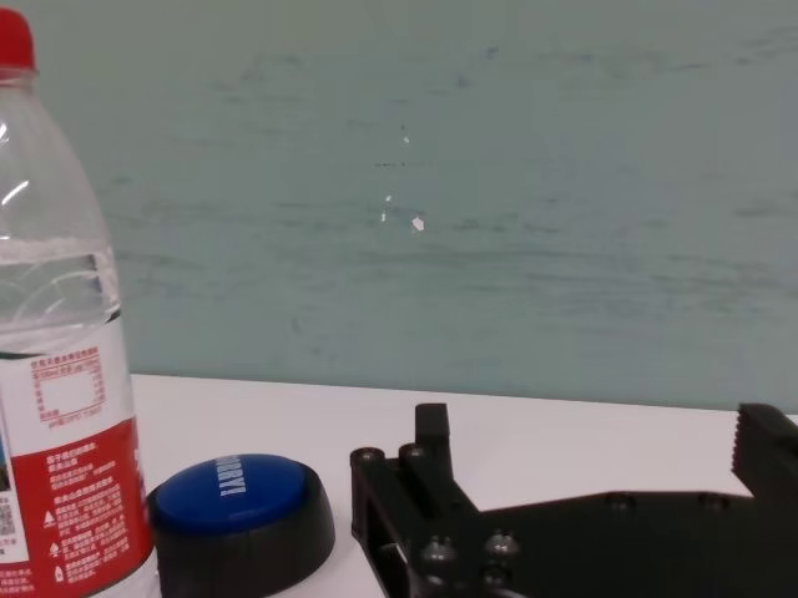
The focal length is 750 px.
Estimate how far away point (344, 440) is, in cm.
47.2
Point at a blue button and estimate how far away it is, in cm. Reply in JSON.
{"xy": [240, 492], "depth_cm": 32.0}
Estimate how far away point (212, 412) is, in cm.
53.5
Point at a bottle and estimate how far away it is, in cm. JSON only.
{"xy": [76, 541], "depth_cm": 24.7}
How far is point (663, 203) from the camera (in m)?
0.471
